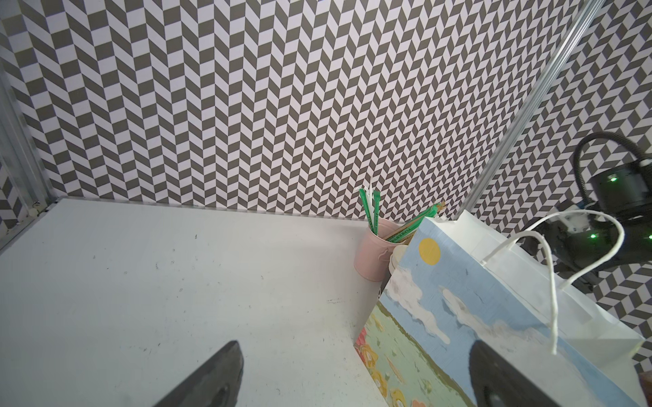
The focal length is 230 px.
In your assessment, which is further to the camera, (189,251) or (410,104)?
(410,104)

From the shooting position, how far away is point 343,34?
0.499m

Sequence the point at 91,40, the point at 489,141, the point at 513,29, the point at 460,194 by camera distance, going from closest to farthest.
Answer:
the point at 91,40
the point at 513,29
the point at 489,141
the point at 460,194

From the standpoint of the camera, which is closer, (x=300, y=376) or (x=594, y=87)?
(x=300, y=376)

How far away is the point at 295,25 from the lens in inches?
18.25

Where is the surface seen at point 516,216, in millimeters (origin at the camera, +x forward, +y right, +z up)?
(800, 586, 22)

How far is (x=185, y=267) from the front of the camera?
42.6 cm

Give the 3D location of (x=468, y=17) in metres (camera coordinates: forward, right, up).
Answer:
(0.560, 0.292, 0.475)

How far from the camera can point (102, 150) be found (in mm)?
470

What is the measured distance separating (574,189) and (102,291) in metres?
1.105

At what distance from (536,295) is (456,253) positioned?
0.138m

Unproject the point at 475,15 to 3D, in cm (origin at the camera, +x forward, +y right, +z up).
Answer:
(56.4, 31.1, 48.2)

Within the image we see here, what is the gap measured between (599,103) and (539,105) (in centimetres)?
14.9

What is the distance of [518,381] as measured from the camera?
0.230ft

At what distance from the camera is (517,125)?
0.791 metres

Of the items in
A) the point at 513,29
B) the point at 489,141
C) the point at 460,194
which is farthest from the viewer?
the point at 460,194

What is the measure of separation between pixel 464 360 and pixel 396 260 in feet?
0.709

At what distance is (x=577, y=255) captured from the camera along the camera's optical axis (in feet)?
0.981

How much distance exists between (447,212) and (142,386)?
3.158 ft

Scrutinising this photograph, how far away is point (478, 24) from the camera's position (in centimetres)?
57.7

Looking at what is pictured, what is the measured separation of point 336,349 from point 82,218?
1.776 ft

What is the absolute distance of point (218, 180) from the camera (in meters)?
0.574

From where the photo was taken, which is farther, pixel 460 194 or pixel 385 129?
pixel 460 194
